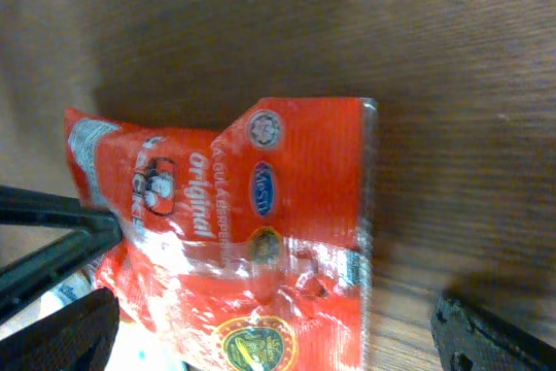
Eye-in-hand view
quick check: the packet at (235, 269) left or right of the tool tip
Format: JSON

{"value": "left"}

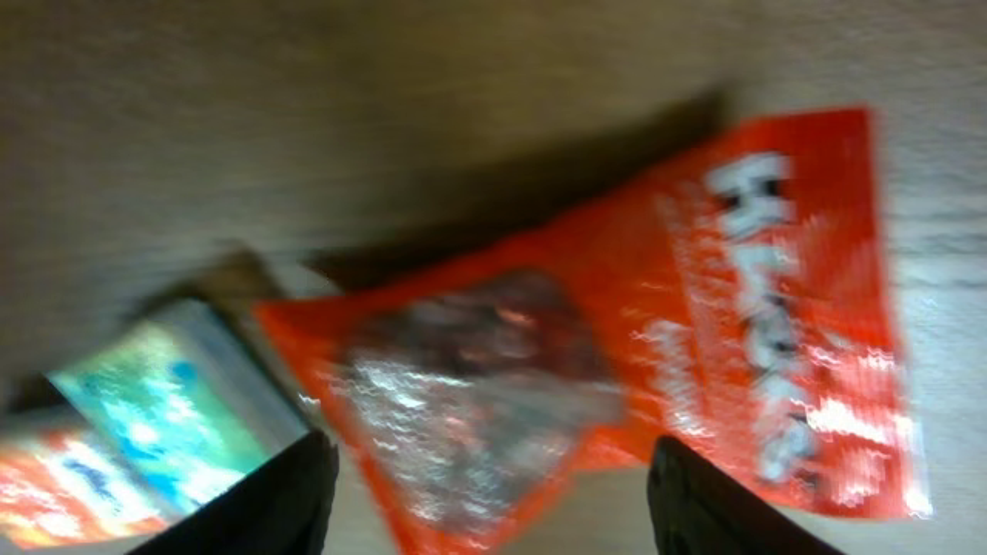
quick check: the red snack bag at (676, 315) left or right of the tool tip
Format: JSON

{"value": "right"}

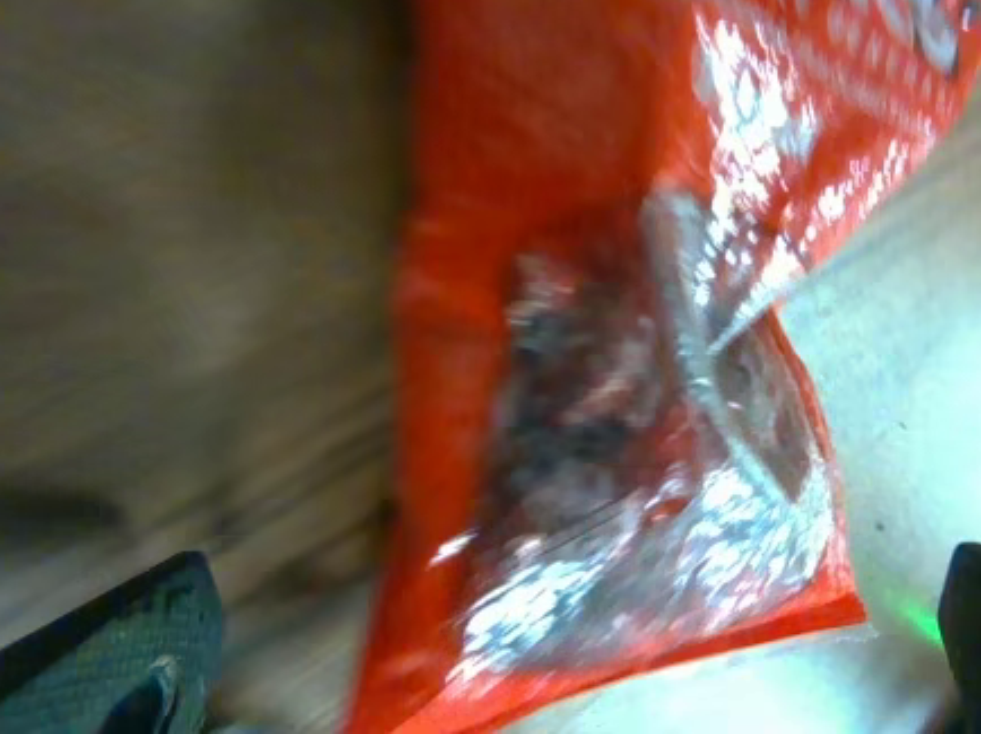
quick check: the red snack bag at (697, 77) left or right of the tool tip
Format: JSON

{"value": "right"}

